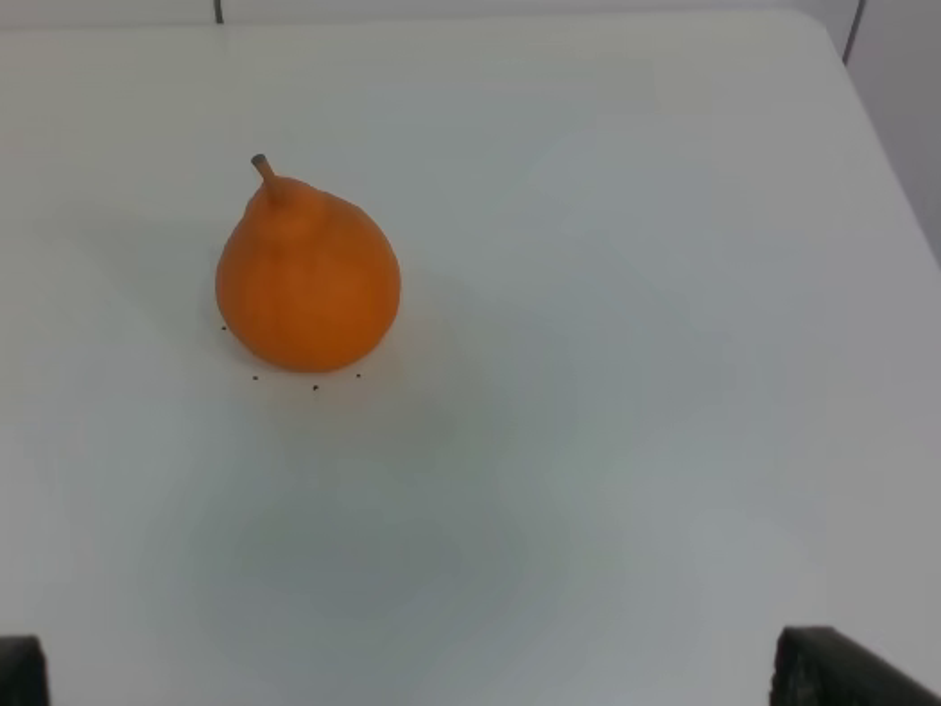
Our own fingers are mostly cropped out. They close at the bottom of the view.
**Question:** Horizontally speaking, is the orange at (309, 276) right of the tool tip? (yes/no)
**Answer:** No

**Question:** How far must the end effector move forward until its tips are level with the orange at (309, 276)? Answer in a sentence.
**Answer:** I'd say 340 millimetres.

